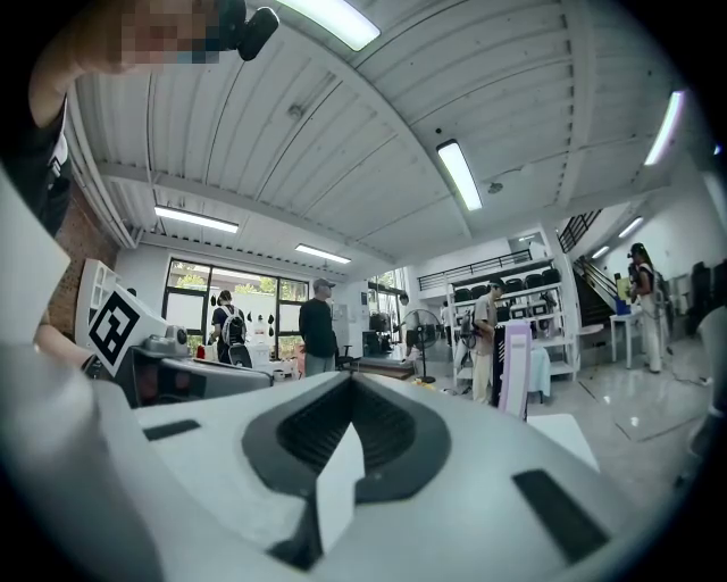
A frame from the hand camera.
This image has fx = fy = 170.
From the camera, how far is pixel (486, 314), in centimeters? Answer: Roughly 178.2 cm.
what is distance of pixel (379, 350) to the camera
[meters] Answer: Roughly 5.254 m.
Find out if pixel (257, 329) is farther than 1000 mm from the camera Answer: Yes.
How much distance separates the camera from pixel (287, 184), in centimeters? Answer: Roughly 186.4 cm.
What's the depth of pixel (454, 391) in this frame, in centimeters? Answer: Roughly 222.2 cm.
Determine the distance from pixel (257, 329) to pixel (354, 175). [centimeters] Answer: Roughly 372.0 cm.
